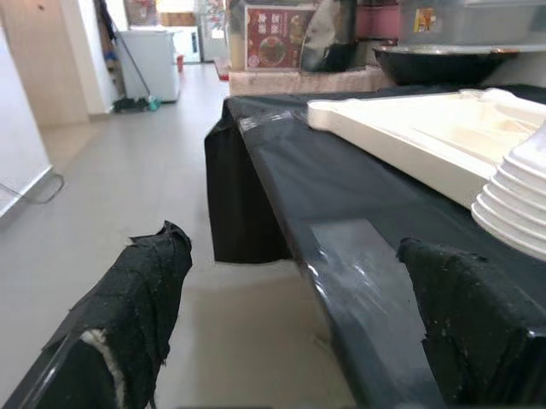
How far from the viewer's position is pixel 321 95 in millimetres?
777

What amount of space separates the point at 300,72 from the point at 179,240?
1091 millimetres

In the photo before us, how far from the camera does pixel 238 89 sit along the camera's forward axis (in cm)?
108.3

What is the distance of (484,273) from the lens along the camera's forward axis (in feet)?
0.238

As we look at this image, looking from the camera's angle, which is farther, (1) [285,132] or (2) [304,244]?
(1) [285,132]

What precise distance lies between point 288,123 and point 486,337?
51.8cm

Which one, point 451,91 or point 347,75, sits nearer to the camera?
point 451,91

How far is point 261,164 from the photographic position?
42.8cm

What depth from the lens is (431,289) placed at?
8.7 centimetres

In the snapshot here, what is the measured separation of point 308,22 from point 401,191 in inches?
34.54

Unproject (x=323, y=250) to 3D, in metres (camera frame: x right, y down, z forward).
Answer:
(0.038, 0.036, 0.268)

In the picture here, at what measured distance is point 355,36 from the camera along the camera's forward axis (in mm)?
1131

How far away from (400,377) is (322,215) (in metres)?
0.163

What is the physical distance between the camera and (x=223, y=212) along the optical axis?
3.085 feet

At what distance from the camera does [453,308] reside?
0.254ft

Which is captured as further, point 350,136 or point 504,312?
point 350,136

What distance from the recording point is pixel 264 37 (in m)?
1.056

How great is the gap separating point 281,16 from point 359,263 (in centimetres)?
98.8

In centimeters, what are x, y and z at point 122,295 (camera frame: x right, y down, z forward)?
(-2.9, 1.8, 6.7)

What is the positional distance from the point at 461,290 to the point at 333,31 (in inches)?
45.30

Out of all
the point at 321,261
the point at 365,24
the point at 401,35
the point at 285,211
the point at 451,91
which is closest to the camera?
the point at 321,261

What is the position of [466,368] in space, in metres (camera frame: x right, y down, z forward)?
(0.040, 0.035, 0.072)

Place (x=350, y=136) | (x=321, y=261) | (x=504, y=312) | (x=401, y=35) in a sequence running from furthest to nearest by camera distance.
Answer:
(x=401, y=35) → (x=350, y=136) → (x=321, y=261) → (x=504, y=312)
